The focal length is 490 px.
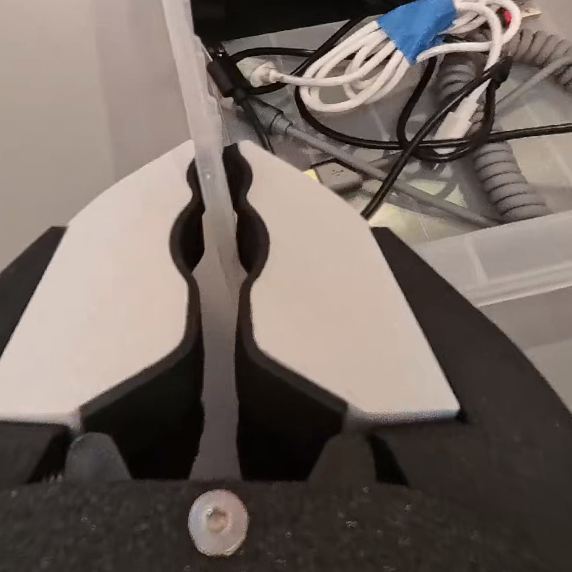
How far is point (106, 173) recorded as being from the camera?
0.655 feet

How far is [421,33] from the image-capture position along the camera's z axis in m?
0.175

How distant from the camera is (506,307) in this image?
7.95 inches

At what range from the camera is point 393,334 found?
0.079 m

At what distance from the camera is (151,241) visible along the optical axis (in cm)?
8.8

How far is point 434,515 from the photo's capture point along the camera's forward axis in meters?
0.058

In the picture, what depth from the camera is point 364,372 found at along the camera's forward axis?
0.242 ft

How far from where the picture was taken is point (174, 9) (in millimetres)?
118
